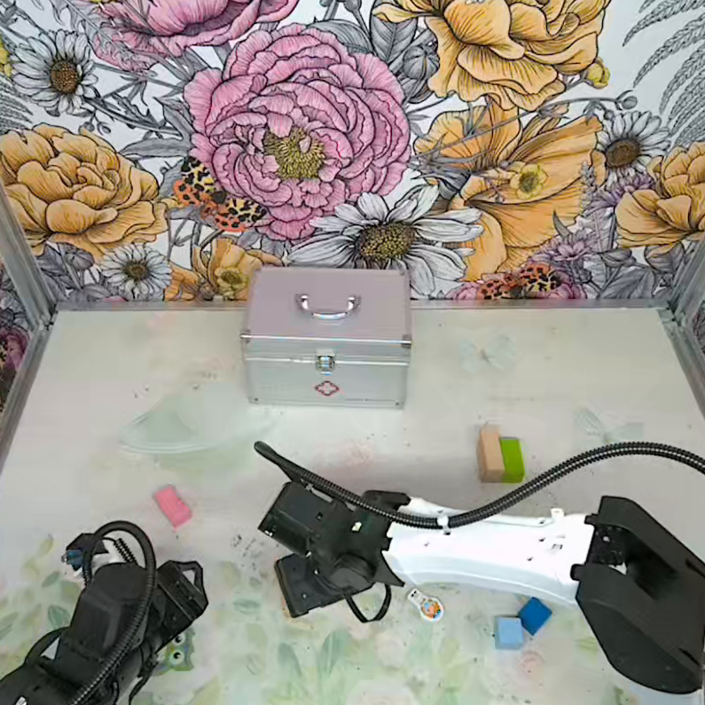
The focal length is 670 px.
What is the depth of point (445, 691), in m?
0.822
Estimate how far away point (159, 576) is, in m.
0.714
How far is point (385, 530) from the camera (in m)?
0.605
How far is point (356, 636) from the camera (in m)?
0.859
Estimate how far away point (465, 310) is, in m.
1.261
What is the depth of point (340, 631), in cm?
86.4
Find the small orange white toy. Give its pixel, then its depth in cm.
(430, 608), 86.7 cm
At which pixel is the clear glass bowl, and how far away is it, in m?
(201, 437), 1.067 m
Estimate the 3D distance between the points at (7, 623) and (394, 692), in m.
0.499
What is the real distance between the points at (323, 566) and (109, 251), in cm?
74.1
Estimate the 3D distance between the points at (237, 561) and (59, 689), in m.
0.372
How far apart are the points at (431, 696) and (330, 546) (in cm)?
29.7
